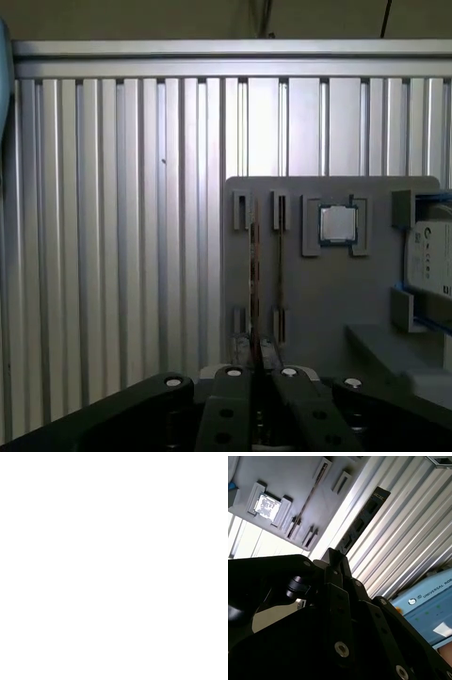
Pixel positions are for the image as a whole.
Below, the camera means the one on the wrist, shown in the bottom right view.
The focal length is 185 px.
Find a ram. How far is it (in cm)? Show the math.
Location: (364, 517)
Opposite edges: (340, 551), (384, 489)
Size in the image = sqrt((384 - 340)**2 + (551 - 489)**2) = 76 px
Actual size ~ 5.7 cm
Distance = focal length * actual size / size in the image = 185 * 5.7 / 76 = 13.9 cm
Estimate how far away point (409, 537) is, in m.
0.361
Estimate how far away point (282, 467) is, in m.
0.290
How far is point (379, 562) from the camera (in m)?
0.389
